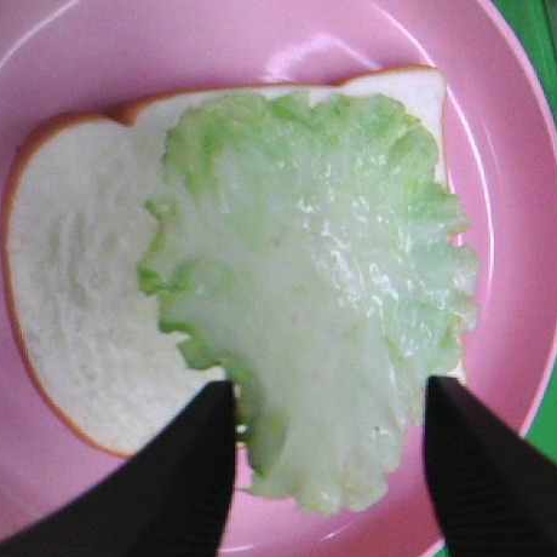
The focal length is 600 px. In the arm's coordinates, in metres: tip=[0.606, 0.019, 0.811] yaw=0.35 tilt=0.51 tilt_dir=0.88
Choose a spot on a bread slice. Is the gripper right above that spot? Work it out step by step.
Bread slice: at (79, 229)
Spot straight below the gripper: (224, 344)
Gap right in the picture ≈ -0.041 m
Gap up in the picture ≈ 0.036 m
Picture right, in the arm's axes = (cos(yaw), sin(yaw)) = (cos(0.35), sin(0.35)) = (0.939, 0.343)
Picture up, in the arm's axes = (-sin(yaw), cos(yaw)) = (-0.343, 0.939)
Move = gap right * picture right + gap up * picture up = -0.041 * (0.939, 0.343) + 0.036 * (-0.343, 0.939) = (-0.051, 0.020) m
Target = tip + move = (0.606, 0.019) + (-0.051, 0.020) = (0.555, 0.039) m
Distance to move = sqrt((-0.051)^2 + 0.020^2) = 0.055 m
Lined up (within 0.02 m)? 0.055 >= 0.02, so no
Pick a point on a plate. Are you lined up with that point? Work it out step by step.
Plate: at (24, 61)
Spot straight below the gripper: (224, 344)
Gap right in the picture ≈ -0.051 m
Gap up in the picture ≈ 0.077 m
Picture right, in the arm's axes = (cos(yaw), sin(yaw)) = (cos(0.35), sin(0.35)) = (0.939, 0.343)
Picture up, in the arm's axes = (-sin(yaw), cos(yaw)) = (-0.343, 0.939)
Move = gap right * picture right + gap up * picture up = -0.051 * (0.939, 0.343) + 0.077 * (-0.343, 0.939) = (-0.074, 0.055) m
Target = tip + move = (0.606, 0.019) + (-0.074, 0.055) = (0.532, 0.074) m
Distance to move = sqrt((-0.074)^2 + 0.055^2) = 0.092 m
Lined up (within 0.02 m)? 0.092 >= 0.02, so no
